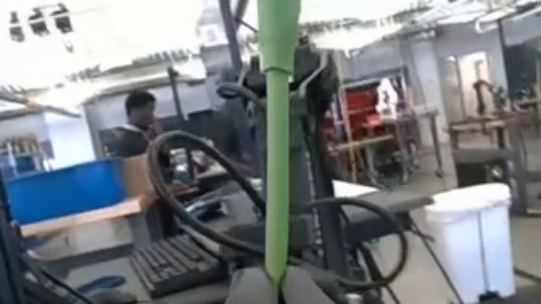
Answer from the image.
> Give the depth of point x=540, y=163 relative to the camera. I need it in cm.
445.4 cm.
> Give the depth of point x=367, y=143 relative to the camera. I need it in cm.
456.0 cm.
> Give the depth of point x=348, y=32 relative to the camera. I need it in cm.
453.0 cm.
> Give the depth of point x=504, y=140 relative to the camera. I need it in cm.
458.6 cm.
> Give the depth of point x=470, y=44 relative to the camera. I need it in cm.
459.0 cm.
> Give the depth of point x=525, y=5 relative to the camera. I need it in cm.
458.3 cm.
